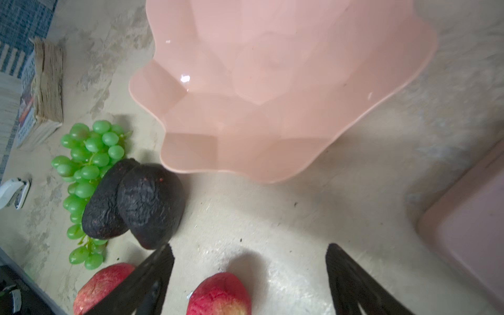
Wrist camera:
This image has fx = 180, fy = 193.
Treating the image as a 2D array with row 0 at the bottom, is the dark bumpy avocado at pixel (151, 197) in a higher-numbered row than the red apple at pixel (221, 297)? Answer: yes
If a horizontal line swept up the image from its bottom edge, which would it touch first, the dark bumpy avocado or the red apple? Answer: the red apple
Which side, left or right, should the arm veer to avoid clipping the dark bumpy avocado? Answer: right
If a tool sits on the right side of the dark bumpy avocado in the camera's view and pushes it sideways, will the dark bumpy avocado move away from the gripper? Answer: yes
